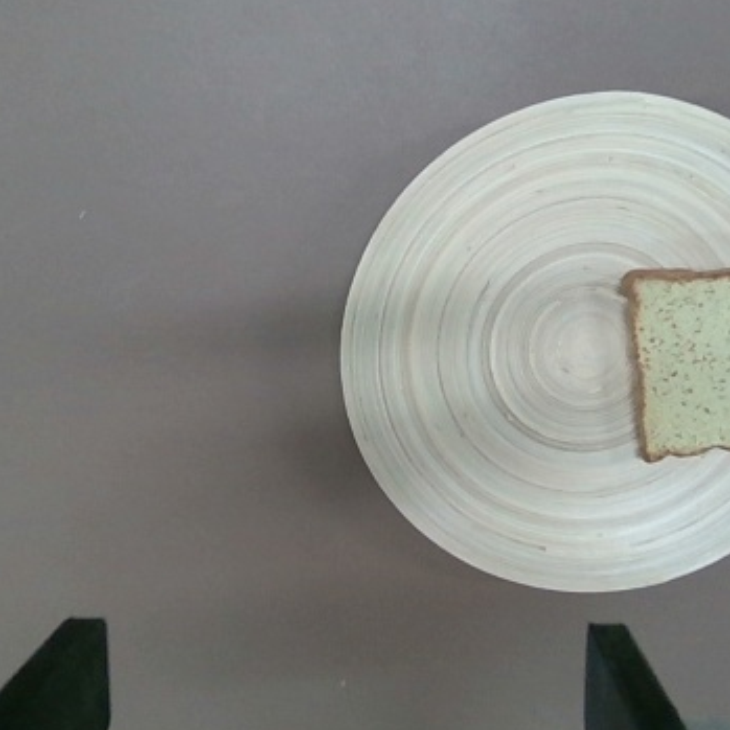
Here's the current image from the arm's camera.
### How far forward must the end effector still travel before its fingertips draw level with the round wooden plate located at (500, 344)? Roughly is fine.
The axial distance from the jaws to the round wooden plate located at (500, 344) is 33 centimeters.

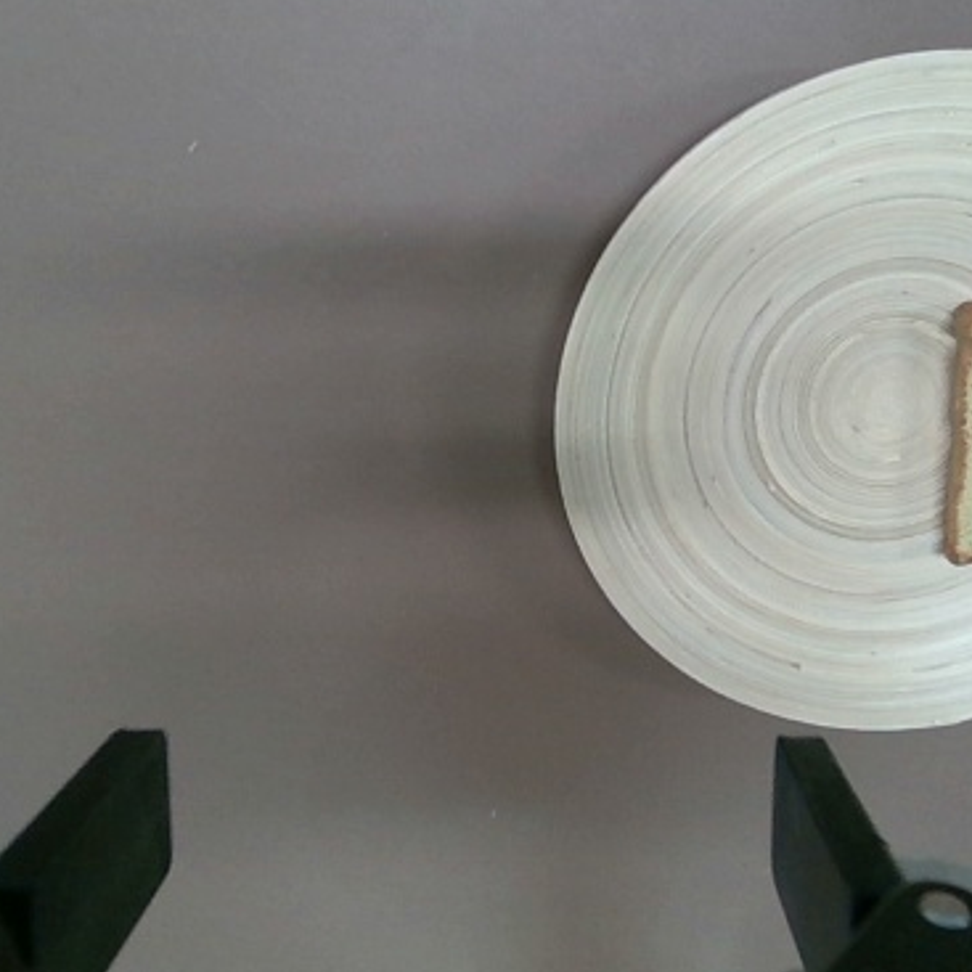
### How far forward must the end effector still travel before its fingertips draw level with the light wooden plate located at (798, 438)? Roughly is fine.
The axial distance from the jaws to the light wooden plate located at (798, 438) is 30 centimeters.

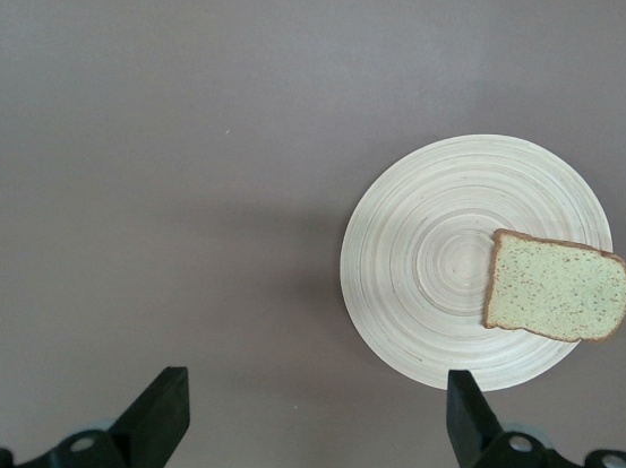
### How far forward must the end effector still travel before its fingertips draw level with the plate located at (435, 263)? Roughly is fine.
The axial distance from the jaws to the plate located at (435, 263) is 35 centimeters.

